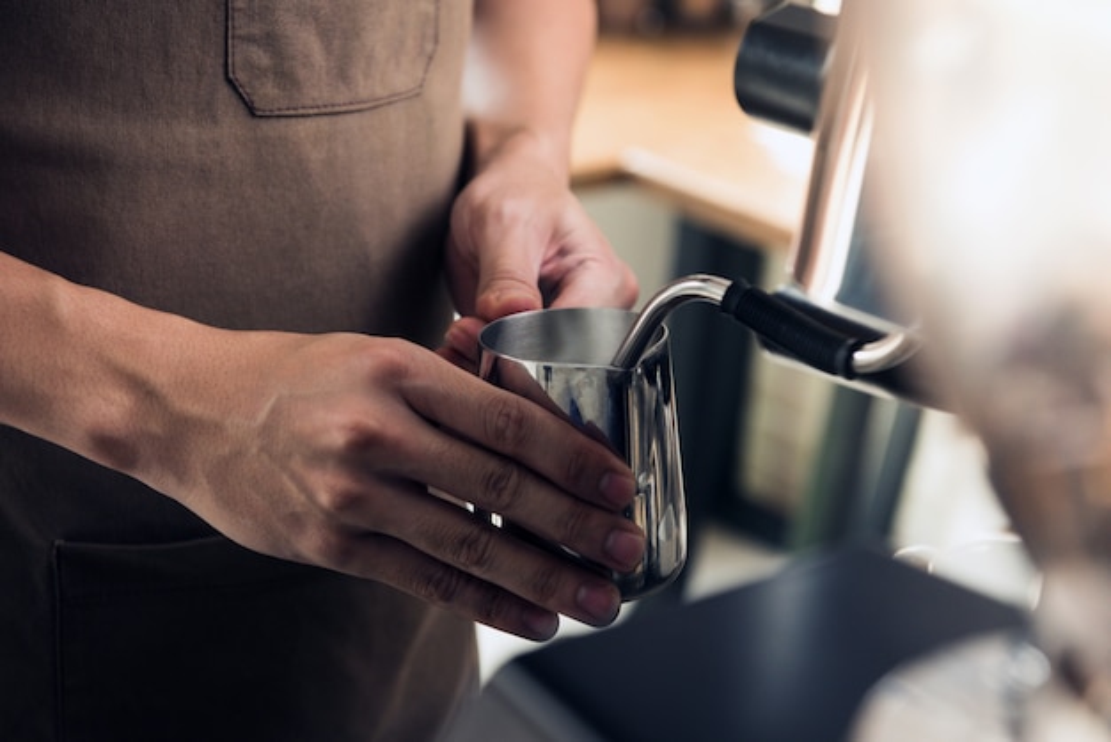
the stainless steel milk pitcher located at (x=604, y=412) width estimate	10.0 cm
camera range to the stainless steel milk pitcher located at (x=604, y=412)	71.3 cm
